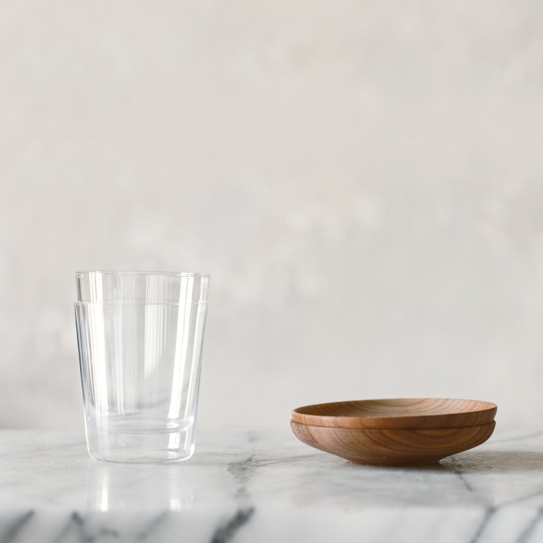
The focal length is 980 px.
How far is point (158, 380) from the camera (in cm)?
57.4
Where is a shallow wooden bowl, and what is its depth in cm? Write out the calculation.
Pixel: (391, 443)
Endpoints: (295, 435), (486, 440)
Size in pixels = √((486 - 295)² + (440 - 435)²) = 191 px
True size ≈ 10.6 cm
Depth = focal length × true size / size in pixels = 980 × 10.6 / 191 = 54.4 cm
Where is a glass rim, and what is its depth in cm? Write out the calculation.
Pixel: (144, 273)
Endpoints: (75, 272), (209, 275)
Size in pixels = √((209 - 75)² + (275 - 272)²) = 134 px
True size ≈ 7.9 cm
Depth = focal length × true size / size in pixels = 980 × 7.9 / 134 = 57.8 cm
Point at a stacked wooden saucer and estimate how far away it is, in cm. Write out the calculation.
Pixel: (395, 429)
Endpoints: (294, 430), (494, 425)
Size in pixels = √((494 - 294)² + (430 - 425)²) = 200 px
True size ≈ 11.2 cm
Depth = focal length × true size / size in pixels = 980 × 11.2 / 200 = 54.9 cm
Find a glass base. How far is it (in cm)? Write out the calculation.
Pixel: (140, 446)
Endpoints: (88, 445), (193, 447)
Size in pixels = √((193 - 88)² + (447 - 445)²) = 105 px
True size ≈ 6.1 cm
Depth = focal length × true size / size in pixels = 980 × 6.1 / 105 = 56.9 cm
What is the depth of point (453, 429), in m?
0.54
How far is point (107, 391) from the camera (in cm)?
57.2
